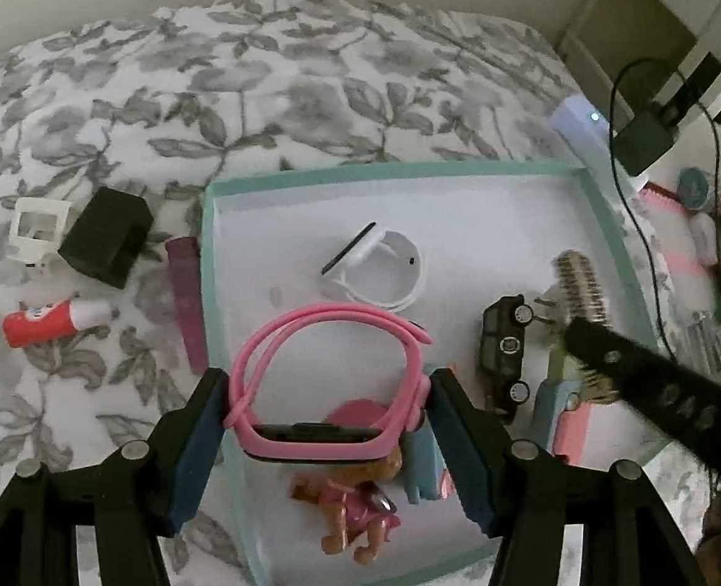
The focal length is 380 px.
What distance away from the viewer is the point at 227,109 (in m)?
0.248

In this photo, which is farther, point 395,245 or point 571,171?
point 571,171

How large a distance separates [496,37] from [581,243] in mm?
287

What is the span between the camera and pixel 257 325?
8.12 inches

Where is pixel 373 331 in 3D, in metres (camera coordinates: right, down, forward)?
(0.008, 0.022, 0.217)

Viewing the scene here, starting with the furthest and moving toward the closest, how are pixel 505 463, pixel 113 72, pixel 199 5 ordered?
pixel 199 5 → pixel 113 72 → pixel 505 463

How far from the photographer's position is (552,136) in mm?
316

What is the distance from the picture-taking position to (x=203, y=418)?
3.58 inches

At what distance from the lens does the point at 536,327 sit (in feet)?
0.782

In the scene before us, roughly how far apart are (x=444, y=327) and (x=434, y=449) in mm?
80

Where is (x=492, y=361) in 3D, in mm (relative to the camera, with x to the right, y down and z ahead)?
(72, 37, 198)

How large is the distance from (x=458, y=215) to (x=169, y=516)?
0.243 metres

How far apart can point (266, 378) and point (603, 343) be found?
16.5 cm

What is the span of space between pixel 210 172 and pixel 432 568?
0.276 metres

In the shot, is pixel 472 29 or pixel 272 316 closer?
pixel 272 316

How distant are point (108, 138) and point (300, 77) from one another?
0.163m

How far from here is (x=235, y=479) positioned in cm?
16.1

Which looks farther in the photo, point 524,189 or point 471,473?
point 524,189

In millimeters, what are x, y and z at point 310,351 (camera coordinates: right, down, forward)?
(-27, 32, 207)

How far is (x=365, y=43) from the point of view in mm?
313

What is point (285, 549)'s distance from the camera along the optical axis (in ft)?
0.549

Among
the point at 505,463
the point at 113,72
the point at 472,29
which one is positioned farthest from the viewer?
the point at 472,29

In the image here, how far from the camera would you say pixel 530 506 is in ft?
0.208
